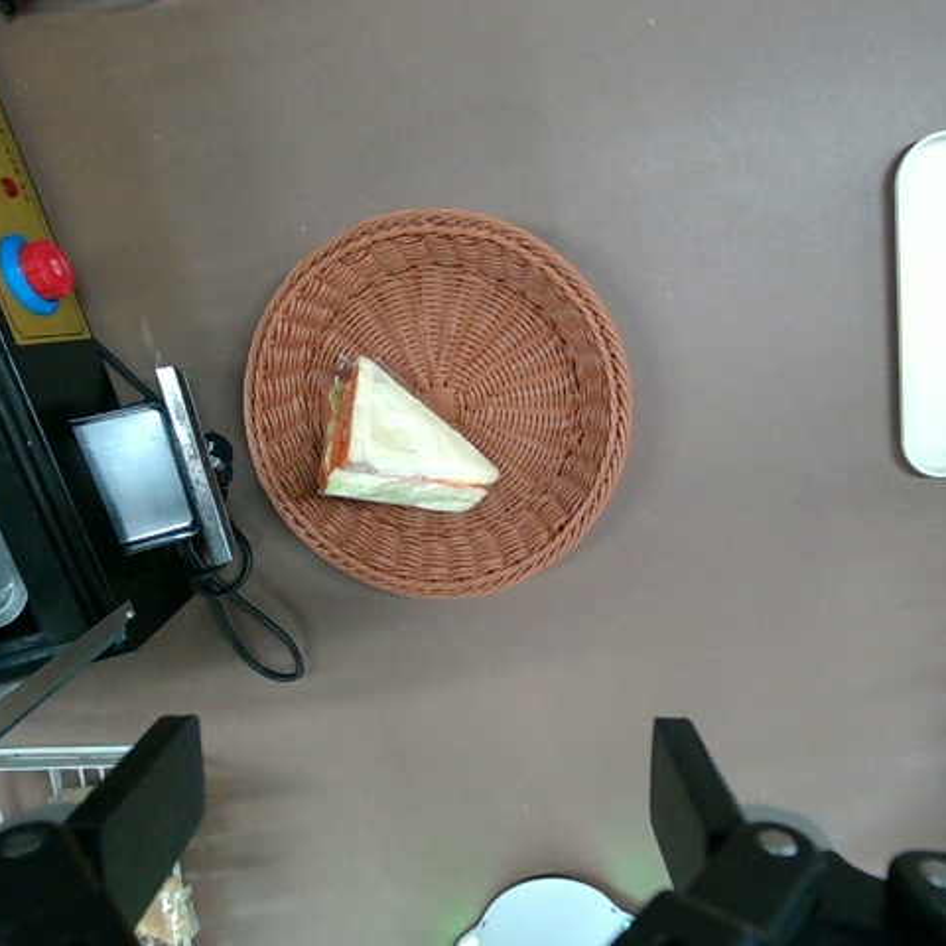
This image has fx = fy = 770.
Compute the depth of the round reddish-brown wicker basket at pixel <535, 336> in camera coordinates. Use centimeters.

59.5 centimeters

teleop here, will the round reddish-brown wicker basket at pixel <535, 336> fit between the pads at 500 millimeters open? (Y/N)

Y

